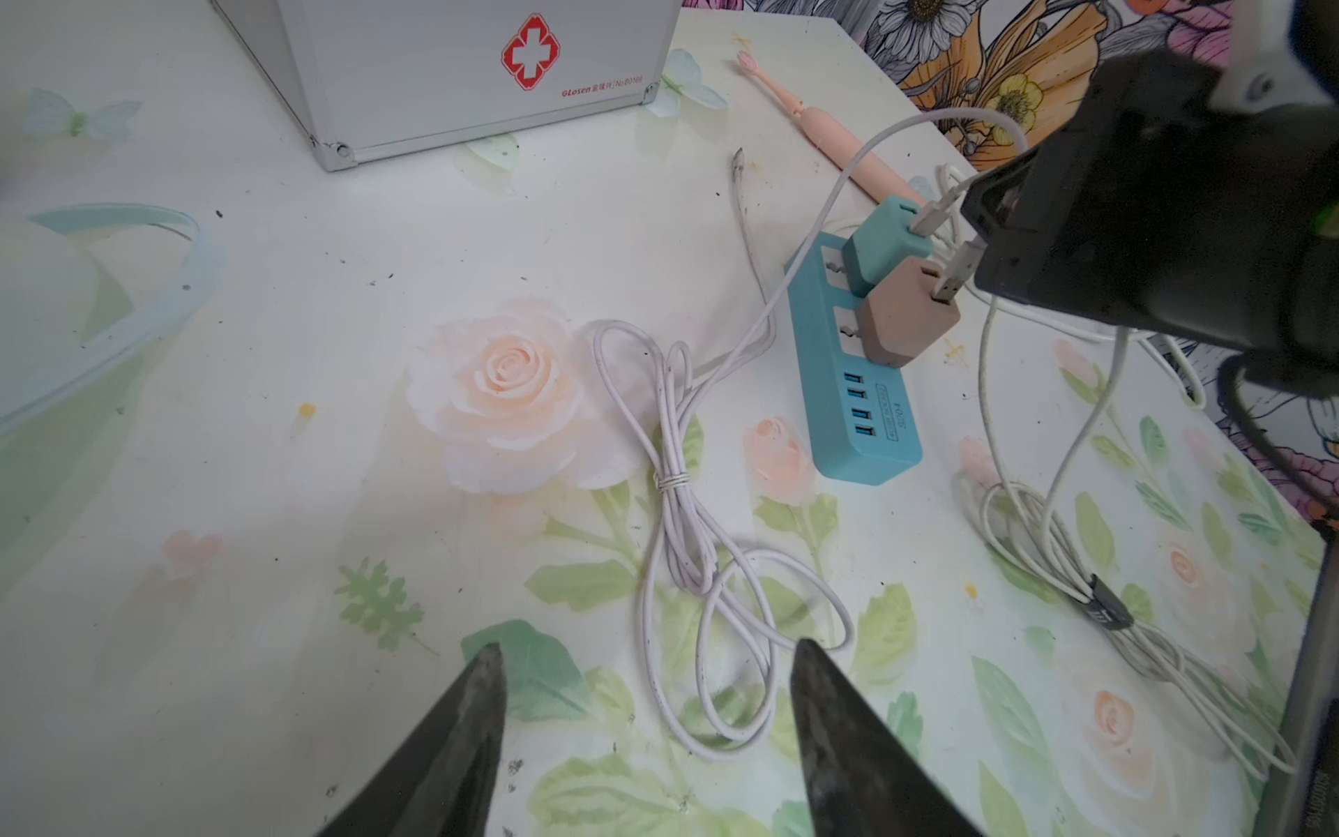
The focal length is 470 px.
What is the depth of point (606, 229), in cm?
31.0
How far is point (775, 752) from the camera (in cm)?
20.0
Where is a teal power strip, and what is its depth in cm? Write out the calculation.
Location: (858, 405)
Opposite edges: (813, 245), (875, 484)
Span in the image = sqrt((875 - 813)**2 + (484 - 245)**2) = 247 px
Real span ~ 15.3 cm
Depth = focal length * real span / span in the image = 470 * 15.3 / 247 = 29.1 cm
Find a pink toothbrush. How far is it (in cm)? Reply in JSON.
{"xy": [876, 178], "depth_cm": 41.9}
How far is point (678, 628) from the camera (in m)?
0.21
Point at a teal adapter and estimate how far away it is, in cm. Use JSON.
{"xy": [881, 242], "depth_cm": 28.5}
